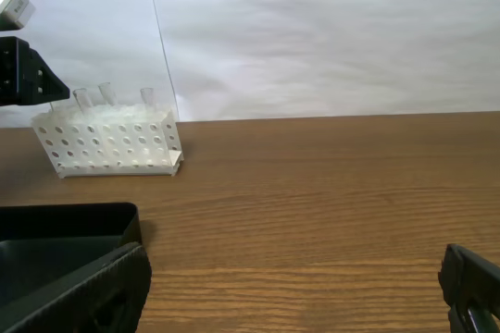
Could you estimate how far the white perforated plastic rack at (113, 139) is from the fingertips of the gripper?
423 mm.

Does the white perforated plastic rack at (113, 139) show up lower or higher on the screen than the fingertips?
Higher.

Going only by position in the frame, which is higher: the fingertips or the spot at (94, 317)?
The fingertips.

